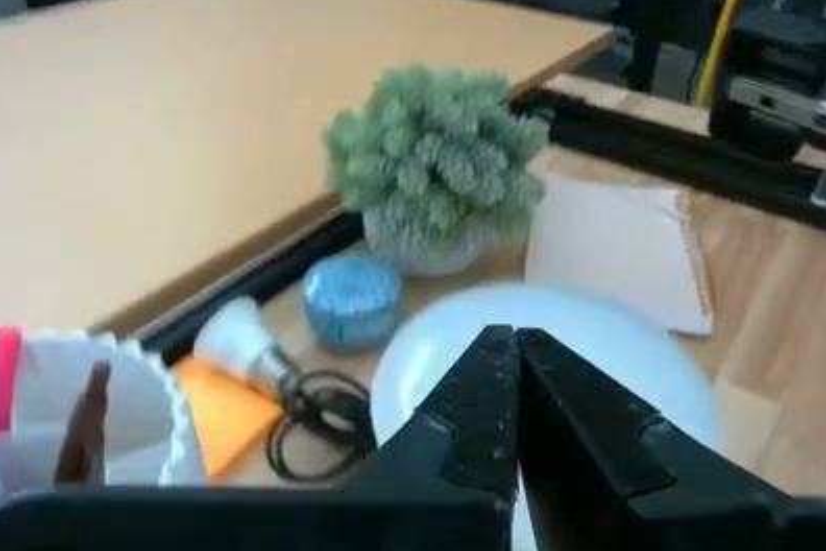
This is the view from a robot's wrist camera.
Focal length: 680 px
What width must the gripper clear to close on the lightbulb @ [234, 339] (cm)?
about 3.3 cm
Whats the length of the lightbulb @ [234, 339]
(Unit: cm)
about 5.4 cm
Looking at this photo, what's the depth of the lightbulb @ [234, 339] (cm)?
about 38.0 cm
